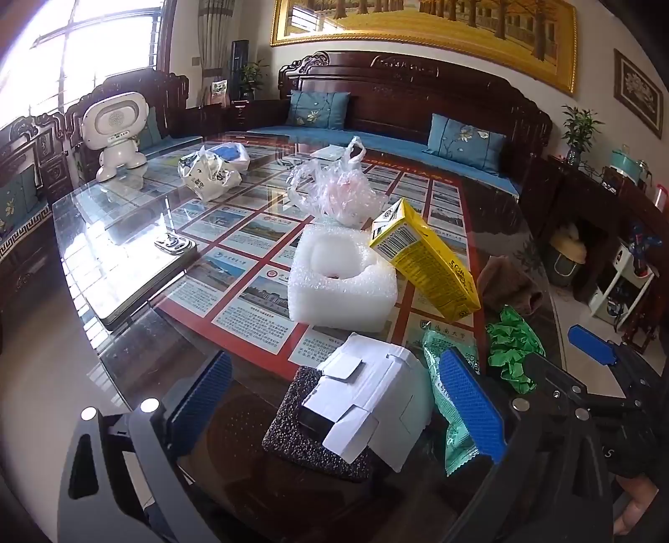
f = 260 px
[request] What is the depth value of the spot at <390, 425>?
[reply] Maybe 13 centimeters.
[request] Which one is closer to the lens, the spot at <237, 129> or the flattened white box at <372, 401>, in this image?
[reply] The flattened white box at <372, 401> is the nearer one.
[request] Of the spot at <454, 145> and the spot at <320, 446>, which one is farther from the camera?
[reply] The spot at <454, 145> is deeper.
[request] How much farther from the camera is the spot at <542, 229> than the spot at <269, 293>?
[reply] I'd say 79 centimeters.
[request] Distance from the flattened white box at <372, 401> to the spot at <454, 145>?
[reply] Approximately 162 centimeters.
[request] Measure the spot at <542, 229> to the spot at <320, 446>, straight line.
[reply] About 149 centimeters.
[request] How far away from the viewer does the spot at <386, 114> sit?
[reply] I'd estimate 154 centimeters.
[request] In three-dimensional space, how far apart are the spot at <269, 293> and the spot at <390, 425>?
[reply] roughly 17 centimeters
